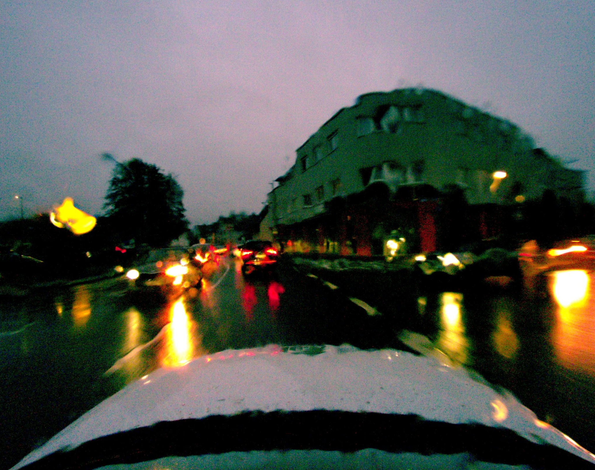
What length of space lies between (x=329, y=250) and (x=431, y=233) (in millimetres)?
8034

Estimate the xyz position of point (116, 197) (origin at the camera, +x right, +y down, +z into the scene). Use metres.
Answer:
(-27.95, -5.74, 43.79)

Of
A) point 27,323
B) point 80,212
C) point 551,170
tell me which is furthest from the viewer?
point 80,212

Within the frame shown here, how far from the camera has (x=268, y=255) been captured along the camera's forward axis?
13.4m

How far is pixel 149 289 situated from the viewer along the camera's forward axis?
27.7 ft

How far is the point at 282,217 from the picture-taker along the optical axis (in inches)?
1389

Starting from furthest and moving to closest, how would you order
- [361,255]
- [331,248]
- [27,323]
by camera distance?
[331,248] > [361,255] > [27,323]

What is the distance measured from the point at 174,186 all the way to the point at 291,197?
3268cm

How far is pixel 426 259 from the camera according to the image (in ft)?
31.3

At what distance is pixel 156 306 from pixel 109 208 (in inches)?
1717

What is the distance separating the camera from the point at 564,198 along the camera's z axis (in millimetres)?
29196

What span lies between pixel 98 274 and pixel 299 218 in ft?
58.6

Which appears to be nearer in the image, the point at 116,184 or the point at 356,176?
the point at 356,176

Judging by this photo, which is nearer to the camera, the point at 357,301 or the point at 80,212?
the point at 357,301

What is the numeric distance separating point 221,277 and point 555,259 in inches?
726

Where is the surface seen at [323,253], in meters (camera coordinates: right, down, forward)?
(2.19, 1.61, 24.24)

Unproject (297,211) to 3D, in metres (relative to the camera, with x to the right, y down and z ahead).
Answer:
(0.00, -2.50, 29.90)

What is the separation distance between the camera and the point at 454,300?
28.8ft

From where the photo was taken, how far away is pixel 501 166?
22790mm

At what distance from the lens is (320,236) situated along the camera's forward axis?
80.1 feet

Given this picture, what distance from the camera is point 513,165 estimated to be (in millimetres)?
24180

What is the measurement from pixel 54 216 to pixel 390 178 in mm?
31267
